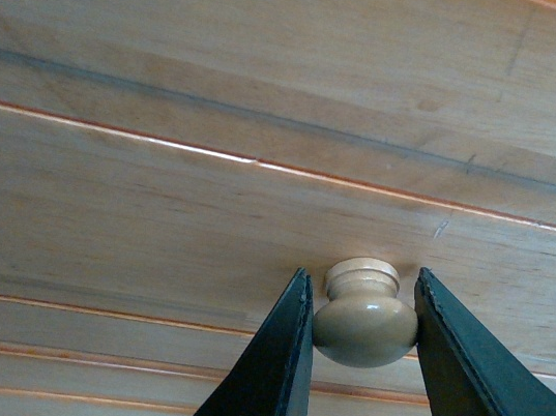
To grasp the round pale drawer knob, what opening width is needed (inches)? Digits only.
0.8
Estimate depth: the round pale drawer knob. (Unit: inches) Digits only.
3.5
